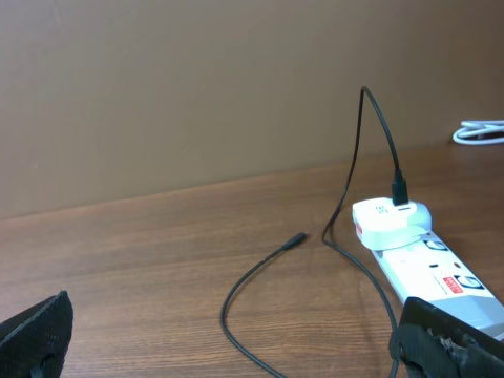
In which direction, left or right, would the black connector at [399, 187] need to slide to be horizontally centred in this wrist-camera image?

left

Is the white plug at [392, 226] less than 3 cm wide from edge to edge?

no

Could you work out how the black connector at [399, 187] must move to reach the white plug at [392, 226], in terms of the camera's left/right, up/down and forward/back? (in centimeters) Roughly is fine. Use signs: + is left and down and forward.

[1, 4, -1]

